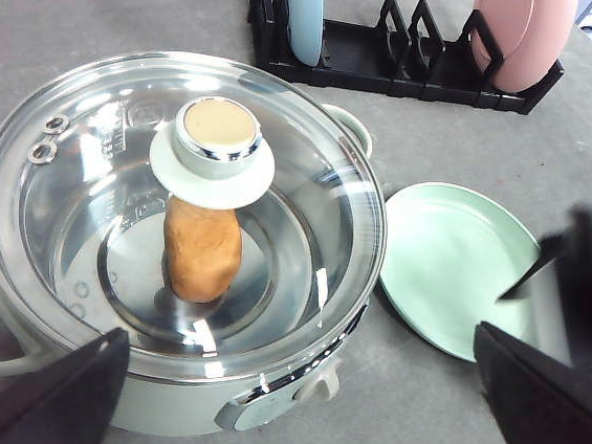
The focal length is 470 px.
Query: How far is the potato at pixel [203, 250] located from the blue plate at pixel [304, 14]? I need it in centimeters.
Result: approx. 29.6 centimeters
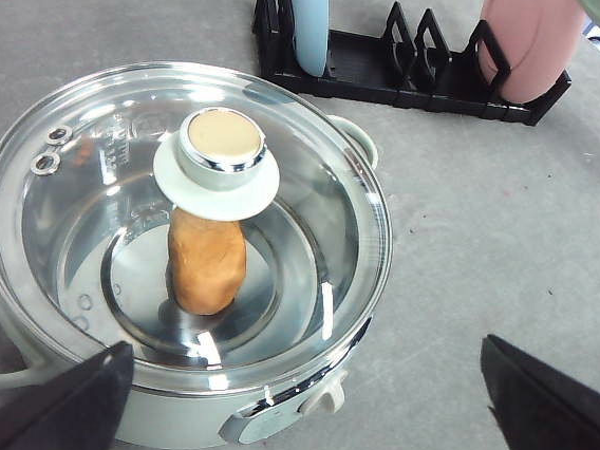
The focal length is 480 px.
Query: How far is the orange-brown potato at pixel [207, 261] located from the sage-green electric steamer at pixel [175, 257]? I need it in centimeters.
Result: approx. 2.5 centimeters
